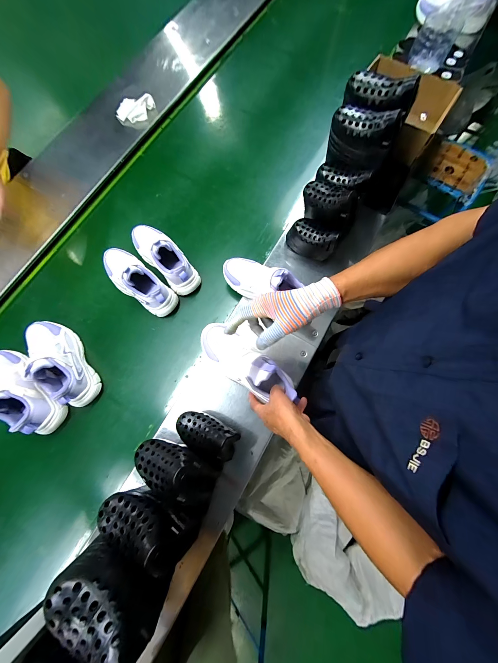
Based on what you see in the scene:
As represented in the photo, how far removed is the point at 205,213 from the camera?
2.440ft

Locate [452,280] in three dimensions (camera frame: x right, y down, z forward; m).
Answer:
(0.238, -0.059, 0.280)

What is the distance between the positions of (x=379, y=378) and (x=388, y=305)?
0.145 meters

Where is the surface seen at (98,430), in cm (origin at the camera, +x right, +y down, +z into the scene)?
(-37.0, 24.2, 59.0)

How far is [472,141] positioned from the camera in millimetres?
1670

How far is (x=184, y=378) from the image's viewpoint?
622 mm

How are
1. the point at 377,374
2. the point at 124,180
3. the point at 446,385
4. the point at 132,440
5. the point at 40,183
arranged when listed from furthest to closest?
the point at 40,183 → the point at 124,180 → the point at 132,440 → the point at 377,374 → the point at 446,385

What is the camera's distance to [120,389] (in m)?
0.615

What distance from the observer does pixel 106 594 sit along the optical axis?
320 mm

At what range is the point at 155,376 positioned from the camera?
62.4 centimetres

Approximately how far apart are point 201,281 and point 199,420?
37.8cm

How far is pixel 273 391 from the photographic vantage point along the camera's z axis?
1.482ft

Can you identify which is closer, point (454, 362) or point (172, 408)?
point (454, 362)

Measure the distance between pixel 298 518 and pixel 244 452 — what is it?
0.761 meters

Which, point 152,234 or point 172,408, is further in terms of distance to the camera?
point 152,234

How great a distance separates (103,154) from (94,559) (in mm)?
1009

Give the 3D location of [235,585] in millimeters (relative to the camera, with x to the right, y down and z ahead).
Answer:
(-58, 1137, 1076)

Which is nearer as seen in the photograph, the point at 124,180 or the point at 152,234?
the point at 152,234

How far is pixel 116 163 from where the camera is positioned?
2.539 feet

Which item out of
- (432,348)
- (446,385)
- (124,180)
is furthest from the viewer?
(124,180)

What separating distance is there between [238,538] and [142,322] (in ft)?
3.859

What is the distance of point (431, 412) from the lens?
21.7 centimetres

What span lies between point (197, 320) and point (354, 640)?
6.048 feet
